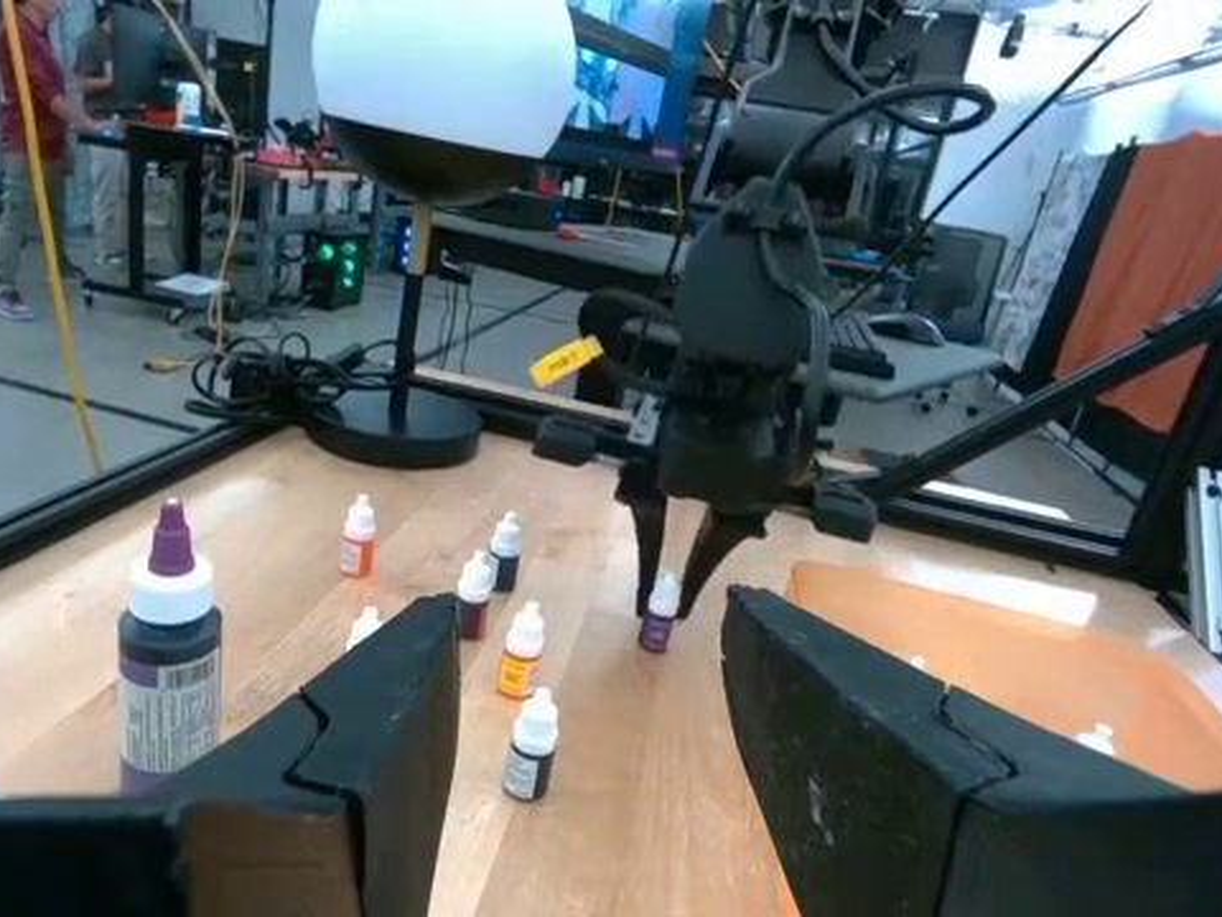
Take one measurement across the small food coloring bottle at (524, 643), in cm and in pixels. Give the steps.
Real size ≈ 4.7 cm
Edges: (512, 695), (535, 601)
Apparent size = √((535 − 512)² + (695 − 601)²) = 97 px
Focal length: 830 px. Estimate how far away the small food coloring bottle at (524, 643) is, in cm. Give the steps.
Distance from the camera = focal length × real size ÷ apparent size = 830 × 4.7 ÷ 97 = 40.2 cm
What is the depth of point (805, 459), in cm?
37.3
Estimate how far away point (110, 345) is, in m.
3.927
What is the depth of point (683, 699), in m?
0.424
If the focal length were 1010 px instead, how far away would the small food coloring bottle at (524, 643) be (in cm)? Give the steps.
Distance from the camera = focal length × real size ÷ apparent size = 1010 × 4.7 ÷ 97 = 48.9 cm
